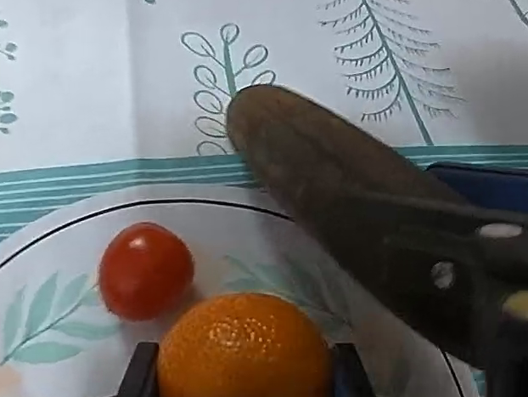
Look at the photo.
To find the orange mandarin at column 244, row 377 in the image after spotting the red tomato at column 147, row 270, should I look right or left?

right

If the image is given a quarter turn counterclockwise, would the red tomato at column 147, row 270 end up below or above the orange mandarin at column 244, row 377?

below

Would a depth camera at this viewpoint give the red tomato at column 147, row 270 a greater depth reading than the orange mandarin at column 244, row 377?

yes

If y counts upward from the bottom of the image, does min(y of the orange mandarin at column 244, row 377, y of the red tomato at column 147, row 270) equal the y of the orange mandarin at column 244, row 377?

yes

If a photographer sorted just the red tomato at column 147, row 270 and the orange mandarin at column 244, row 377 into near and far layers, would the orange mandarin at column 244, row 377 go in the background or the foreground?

the foreground

